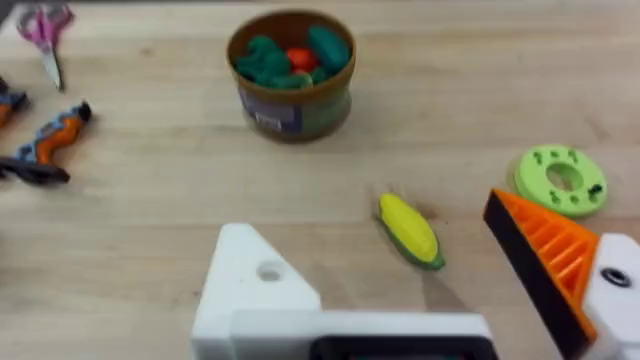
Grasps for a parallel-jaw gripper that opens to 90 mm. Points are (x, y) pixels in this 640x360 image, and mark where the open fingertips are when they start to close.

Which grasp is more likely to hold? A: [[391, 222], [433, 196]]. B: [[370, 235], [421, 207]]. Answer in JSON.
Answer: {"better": "B", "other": "finger_hits_object"}

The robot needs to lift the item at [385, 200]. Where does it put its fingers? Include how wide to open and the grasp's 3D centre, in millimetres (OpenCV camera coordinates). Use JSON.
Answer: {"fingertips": [[382, 261], [436, 217]], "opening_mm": 78, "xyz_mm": [95, 56, 373]}

